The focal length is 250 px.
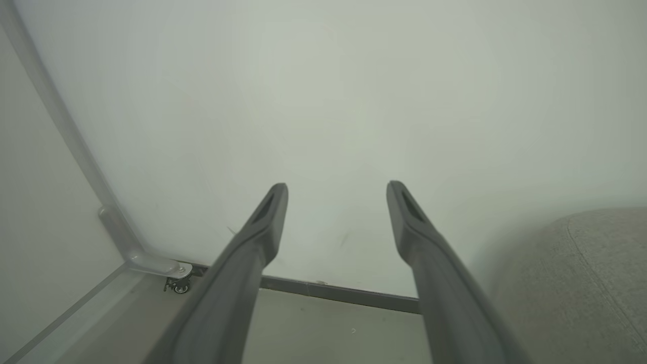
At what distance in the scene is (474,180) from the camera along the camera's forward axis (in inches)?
14.39

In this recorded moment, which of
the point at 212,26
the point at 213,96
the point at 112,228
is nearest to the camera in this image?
the point at 212,26

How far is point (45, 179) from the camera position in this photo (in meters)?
0.501

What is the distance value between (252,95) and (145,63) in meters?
0.203

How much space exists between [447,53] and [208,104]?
36.9 cm

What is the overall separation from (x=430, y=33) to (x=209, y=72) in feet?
1.063

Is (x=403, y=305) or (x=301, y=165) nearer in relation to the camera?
(x=301, y=165)

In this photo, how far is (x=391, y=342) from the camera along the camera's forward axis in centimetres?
50.6

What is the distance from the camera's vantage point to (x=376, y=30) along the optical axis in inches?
12.04

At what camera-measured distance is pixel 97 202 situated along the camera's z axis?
59.8 cm

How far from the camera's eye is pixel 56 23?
425 millimetres

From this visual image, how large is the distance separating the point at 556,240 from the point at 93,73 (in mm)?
780

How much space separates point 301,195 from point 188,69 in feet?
0.926

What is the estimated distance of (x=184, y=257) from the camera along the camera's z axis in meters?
0.682

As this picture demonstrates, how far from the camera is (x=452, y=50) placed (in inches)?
11.59

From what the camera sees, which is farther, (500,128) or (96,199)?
(96,199)

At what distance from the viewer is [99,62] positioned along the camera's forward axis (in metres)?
0.443

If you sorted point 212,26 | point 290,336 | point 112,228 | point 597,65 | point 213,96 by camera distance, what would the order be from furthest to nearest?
point 112,228 → point 290,336 → point 213,96 → point 212,26 → point 597,65

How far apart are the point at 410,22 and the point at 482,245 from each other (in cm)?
36.2

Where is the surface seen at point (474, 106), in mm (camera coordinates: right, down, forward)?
(193, -92, 318)

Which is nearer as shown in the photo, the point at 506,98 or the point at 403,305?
the point at 506,98

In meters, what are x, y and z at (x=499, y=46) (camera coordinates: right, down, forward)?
(0.199, -0.150, 0.279)

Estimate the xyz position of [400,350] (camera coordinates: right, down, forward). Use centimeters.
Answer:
(15.2, 34.1, 49.1)
